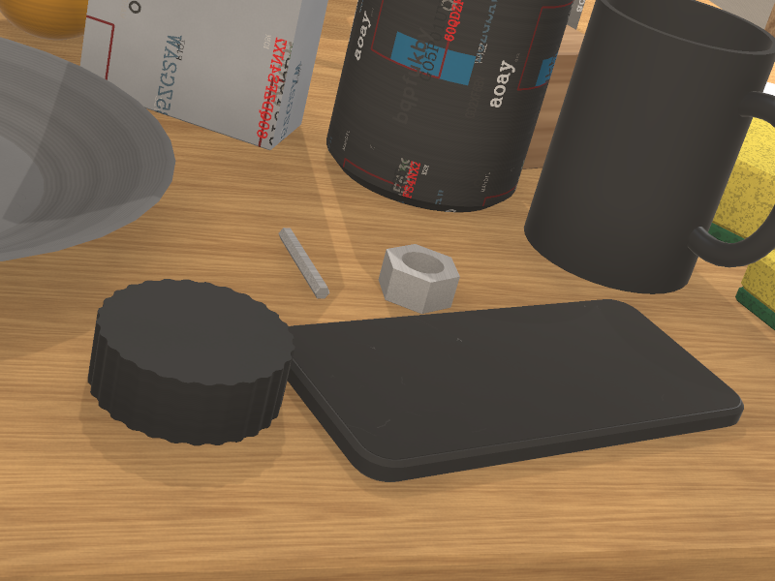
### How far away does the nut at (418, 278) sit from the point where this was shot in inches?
Close to 18.4 in.

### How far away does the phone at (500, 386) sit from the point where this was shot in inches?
Close to 16.7 in.

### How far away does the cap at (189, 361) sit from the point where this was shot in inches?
Close to 14.5 in.

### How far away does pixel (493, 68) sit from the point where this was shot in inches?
Close to 20.5 in.

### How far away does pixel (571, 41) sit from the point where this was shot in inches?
Close to 24.3 in.

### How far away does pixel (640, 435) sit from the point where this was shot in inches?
Close to 16.7 in.

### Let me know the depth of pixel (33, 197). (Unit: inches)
18.6 in or so.

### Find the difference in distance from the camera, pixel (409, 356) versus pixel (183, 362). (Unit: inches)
About 2.3 in further away.

